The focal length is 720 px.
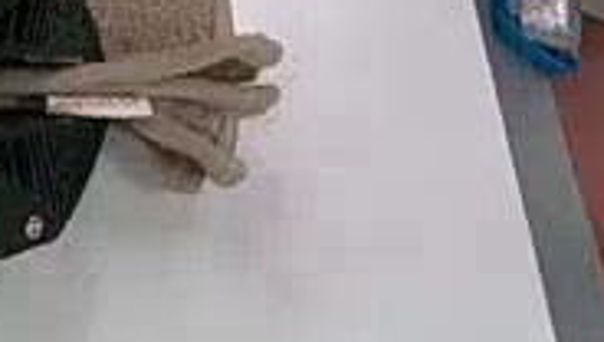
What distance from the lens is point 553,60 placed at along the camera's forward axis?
1972 millimetres

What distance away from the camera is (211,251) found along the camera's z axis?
232mm

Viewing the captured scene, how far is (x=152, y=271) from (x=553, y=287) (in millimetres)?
1786

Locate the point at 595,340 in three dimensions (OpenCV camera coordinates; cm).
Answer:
(77.3, 44.1, 188.9)

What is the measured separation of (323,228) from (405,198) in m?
0.046

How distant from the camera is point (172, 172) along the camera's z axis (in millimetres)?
228

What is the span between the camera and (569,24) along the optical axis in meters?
1.973

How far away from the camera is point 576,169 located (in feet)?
6.872

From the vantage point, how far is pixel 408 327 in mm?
272

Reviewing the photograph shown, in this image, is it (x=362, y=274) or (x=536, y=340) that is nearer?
(x=362, y=274)

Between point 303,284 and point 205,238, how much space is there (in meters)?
0.040

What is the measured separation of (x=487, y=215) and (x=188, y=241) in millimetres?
149

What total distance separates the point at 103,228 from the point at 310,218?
7.7 cm

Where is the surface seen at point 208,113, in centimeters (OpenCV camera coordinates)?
(-2.9, -1.8, 22.4)

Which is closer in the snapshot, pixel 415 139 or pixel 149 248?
pixel 149 248

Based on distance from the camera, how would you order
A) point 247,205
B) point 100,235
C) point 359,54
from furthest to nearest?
1. point 359,54
2. point 247,205
3. point 100,235

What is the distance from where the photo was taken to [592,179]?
2.139 meters

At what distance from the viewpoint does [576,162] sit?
2.109 metres

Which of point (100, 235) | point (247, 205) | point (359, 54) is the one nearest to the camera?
point (100, 235)

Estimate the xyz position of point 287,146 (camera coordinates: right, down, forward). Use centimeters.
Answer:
(-0.5, -0.9, 26.2)

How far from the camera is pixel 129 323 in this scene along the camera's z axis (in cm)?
20.9

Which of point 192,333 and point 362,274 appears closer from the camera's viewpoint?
point 192,333

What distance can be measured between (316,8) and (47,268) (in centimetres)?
15.1
